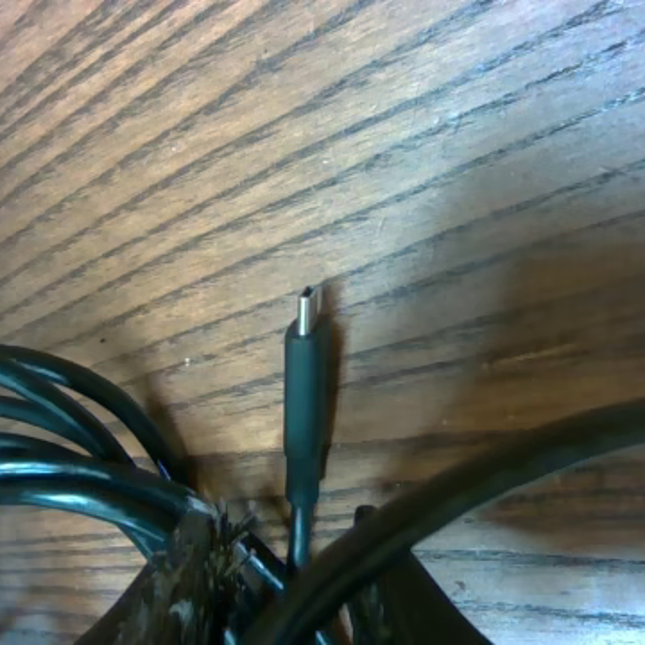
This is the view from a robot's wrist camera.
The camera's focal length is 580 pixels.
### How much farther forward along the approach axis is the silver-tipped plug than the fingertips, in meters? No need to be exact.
0.02 m along the approach axis.

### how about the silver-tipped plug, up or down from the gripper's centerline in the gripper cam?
Shift up, then it points at the silver-tipped plug.

